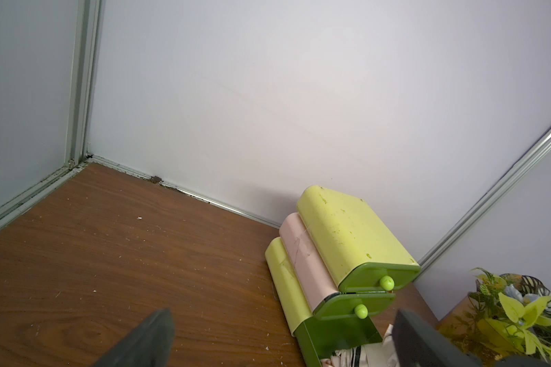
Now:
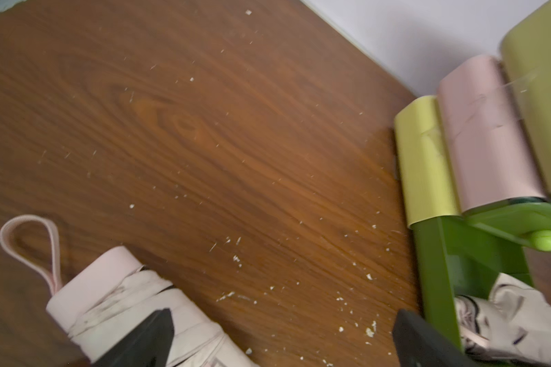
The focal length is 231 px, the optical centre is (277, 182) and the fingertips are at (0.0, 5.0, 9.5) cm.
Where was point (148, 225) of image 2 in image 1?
out of view
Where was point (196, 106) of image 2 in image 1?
[100, 313]
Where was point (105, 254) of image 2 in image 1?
out of view
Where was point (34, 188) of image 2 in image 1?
out of view
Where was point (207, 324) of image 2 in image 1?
out of view
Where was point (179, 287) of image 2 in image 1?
out of view
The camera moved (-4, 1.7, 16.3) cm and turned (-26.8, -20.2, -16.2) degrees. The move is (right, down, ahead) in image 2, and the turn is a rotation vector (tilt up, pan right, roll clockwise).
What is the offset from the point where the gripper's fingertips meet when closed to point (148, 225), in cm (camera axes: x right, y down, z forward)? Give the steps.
Same point in image 1: out of view, so can't triangulate
Depth: about 20.0 cm
Right of the camera: about -11.2 cm
Down from the camera: about 3.5 cm
From the fingertips = (right, down, depth) - fingertips = (-11.2, 3.5, 20.0) - (0.0, 5.0, 9.5) = (-11.2, -1.5, 10.5) cm
Between the fingers? no
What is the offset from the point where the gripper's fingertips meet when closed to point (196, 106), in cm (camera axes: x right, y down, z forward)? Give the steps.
Same point in image 1: (100, 313)
Lens distortion: small, but non-square pixels can throw off triangulation
Depth: about 26.2 cm
Right of the camera: about -9.3 cm
Down from the camera: about -8.0 cm
From the fingertips = (right, down, depth) - fingertips = (-9.3, -8.0, 26.2) - (0.0, 5.0, 9.5) = (-9.3, -13.0, 16.7) cm
Between the fingers? no
